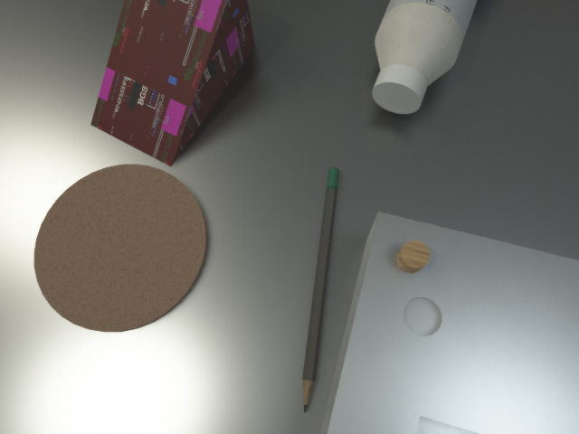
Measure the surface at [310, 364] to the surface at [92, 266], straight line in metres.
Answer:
0.140 metres
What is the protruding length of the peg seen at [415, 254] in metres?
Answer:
0.011 metres
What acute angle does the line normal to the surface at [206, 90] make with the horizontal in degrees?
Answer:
0°
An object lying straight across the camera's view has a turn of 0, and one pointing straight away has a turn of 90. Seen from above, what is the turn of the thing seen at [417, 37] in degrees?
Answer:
68°
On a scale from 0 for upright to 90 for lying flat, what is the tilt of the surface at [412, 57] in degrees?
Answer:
62°
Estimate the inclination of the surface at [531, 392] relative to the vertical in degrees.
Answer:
90°
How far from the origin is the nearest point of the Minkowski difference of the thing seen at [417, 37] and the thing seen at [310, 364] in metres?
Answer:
0.048 metres
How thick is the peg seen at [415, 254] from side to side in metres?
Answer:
0.013 metres
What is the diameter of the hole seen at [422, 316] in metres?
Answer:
0.017 metres
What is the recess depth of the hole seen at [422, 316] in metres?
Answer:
0.004 metres
